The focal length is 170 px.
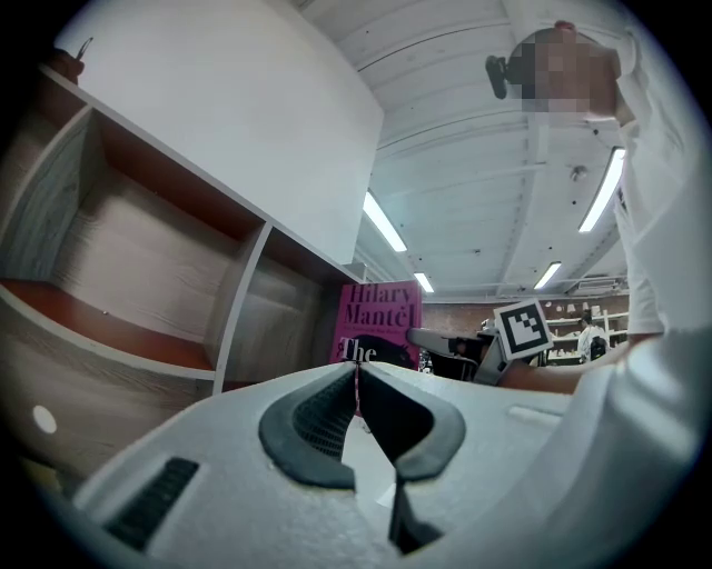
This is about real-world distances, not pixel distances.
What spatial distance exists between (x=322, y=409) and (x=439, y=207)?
2462 millimetres

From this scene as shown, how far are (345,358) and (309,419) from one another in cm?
23.6

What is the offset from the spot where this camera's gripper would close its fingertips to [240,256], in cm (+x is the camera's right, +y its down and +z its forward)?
(-18.6, -9.2, 12.0)

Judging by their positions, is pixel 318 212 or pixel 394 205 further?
pixel 394 205

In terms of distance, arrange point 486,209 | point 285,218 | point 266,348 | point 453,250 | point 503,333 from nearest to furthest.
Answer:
point 503,333 < point 266,348 < point 285,218 < point 486,209 < point 453,250

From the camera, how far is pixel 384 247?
3171 millimetres

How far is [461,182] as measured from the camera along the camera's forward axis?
156.3cm

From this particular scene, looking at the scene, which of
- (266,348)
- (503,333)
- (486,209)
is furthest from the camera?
(486,209)

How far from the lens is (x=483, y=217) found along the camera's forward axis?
75.13 inches

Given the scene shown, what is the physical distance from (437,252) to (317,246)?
3.054m

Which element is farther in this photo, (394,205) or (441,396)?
(394,205)

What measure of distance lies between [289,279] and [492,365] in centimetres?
40.0

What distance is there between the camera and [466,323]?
422.3 cm

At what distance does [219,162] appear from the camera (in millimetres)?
238

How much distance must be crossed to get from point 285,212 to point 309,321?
28.4 centimetres

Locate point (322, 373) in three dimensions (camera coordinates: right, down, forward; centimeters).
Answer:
(-1.9, 5.5, 9.0)

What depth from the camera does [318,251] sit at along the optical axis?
0.964 ft

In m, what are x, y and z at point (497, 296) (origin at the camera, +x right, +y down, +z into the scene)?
(3.984, 0.421, 3.858)

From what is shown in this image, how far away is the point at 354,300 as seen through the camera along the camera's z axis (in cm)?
31.9

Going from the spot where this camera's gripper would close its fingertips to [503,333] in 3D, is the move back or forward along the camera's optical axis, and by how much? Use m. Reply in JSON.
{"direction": "forward", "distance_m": 0.042}

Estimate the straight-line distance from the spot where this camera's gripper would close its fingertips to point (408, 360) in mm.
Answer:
155

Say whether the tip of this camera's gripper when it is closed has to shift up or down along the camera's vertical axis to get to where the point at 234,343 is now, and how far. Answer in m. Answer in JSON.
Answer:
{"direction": "down", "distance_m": 0.067}

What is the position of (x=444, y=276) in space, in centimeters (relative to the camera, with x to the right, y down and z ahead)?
(216.9, -12.2, 380.0)

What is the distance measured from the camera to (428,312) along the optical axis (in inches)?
192.62

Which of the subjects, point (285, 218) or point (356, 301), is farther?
point (285, 218)

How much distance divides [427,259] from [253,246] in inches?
137.27

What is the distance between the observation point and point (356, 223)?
62.9 cm
